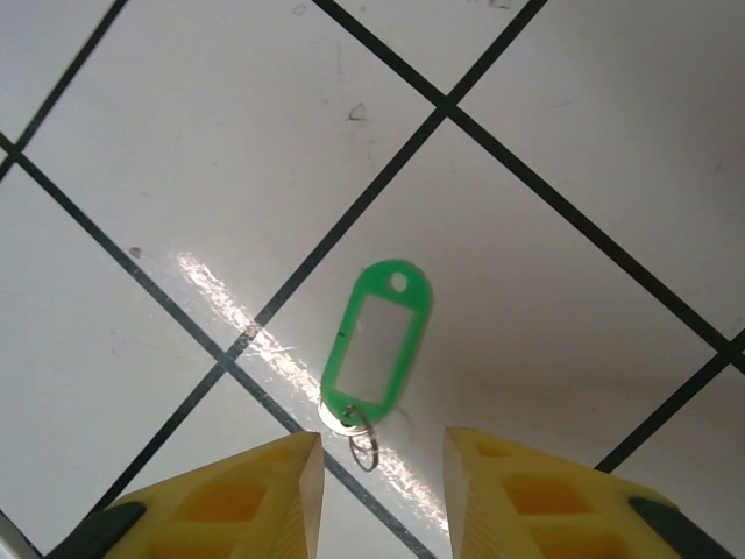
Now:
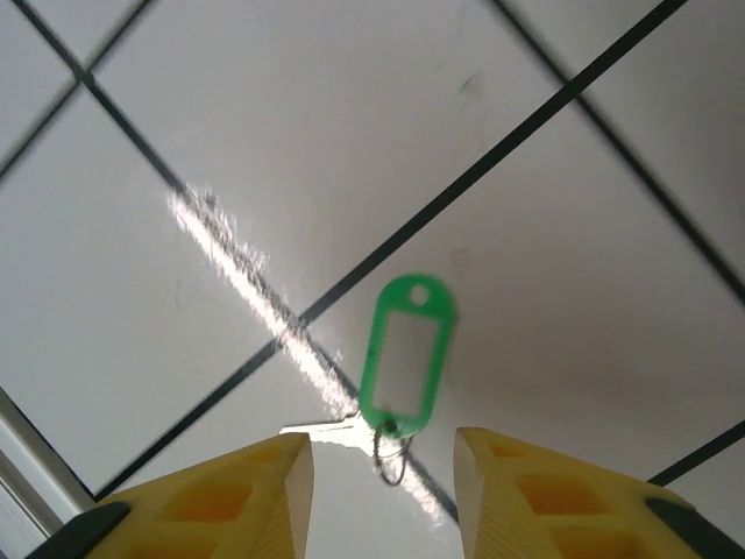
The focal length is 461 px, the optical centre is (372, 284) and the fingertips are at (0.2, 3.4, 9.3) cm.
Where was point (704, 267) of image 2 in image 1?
[603, 252]
